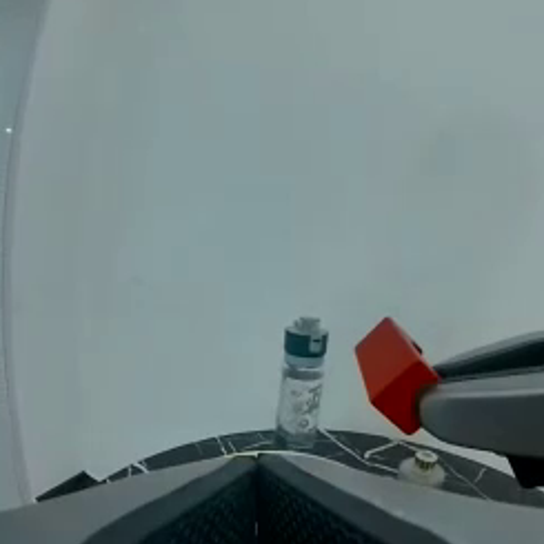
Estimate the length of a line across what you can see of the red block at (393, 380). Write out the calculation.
Real size ≈ 3.0 cm
Endpoints: (370, 404), (421, 353)
Apparent size = √((421 − 370)² + (404 − 353)²) = 72 px
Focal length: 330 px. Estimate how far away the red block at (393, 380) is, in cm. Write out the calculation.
Depth = focal length × real size ÷ apparent size = 330 × 3.0 ÷ 72 = 13.8 cm
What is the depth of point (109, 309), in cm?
108.6
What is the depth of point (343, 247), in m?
0.761
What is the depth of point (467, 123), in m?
0.629
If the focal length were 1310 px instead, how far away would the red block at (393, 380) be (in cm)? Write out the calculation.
Depth = focal length × real size ÷ apparent size = 1310 × 3.0 ÷ 72 = 54.6 cm
